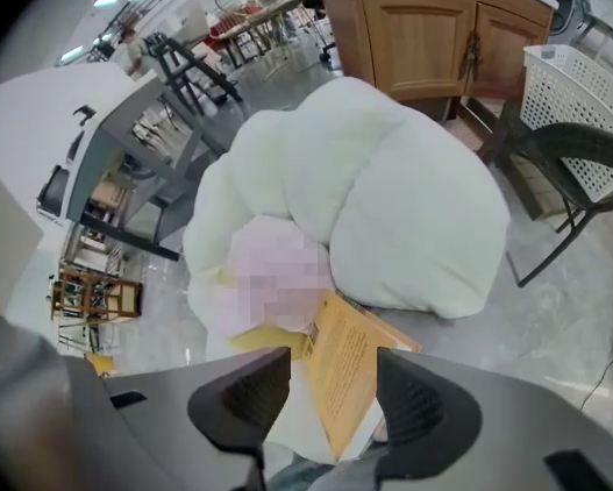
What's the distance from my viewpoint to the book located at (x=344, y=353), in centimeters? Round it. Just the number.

20

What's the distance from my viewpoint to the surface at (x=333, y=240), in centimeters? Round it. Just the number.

32

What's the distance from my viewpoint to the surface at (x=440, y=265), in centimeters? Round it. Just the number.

15

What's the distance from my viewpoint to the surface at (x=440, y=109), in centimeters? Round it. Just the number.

62

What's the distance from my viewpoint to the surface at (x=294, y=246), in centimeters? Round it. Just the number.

39

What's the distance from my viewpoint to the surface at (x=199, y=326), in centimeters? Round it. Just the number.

92

